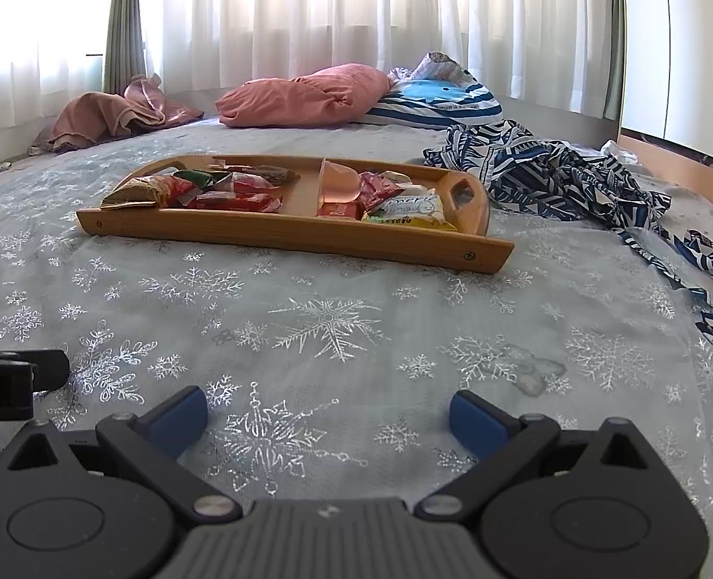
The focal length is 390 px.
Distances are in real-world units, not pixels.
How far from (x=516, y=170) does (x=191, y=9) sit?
1.767 m

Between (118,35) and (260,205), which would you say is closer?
(260,205)

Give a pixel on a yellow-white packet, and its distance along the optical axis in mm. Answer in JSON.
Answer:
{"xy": [411, 210], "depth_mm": 313}

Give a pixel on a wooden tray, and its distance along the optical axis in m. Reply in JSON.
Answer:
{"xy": [282, 233], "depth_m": 0.282}

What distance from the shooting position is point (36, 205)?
0.394m

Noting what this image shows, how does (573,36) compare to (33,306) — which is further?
(573,36)

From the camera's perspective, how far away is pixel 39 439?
0.062 metres

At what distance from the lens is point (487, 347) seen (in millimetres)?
193

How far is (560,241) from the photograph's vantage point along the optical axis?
33.3 centimetres

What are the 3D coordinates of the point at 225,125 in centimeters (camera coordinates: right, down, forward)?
(-39.9, -51.5, 109.4)

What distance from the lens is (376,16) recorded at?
54.46 inches

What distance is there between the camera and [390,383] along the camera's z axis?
0.166 meters

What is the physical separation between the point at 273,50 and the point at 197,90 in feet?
1.355

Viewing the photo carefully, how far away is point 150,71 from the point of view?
1497 mm

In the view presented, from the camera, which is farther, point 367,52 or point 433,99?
point 367,52

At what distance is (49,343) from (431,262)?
9.89 inches

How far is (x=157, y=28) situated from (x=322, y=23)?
82.1 centimetres

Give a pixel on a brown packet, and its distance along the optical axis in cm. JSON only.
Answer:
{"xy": [136, 194], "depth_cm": 29.9}

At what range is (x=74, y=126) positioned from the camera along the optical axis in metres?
0.993

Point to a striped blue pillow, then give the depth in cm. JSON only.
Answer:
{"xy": [440, 97], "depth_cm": 121.2}

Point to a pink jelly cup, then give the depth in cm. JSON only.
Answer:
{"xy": [340, 181], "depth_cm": 33.3}

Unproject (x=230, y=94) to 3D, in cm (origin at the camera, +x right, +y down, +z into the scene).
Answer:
(-39.5, -63.2, 110.1)

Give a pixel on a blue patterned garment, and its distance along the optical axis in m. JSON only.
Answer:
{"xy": [571, 181], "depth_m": 0.443}
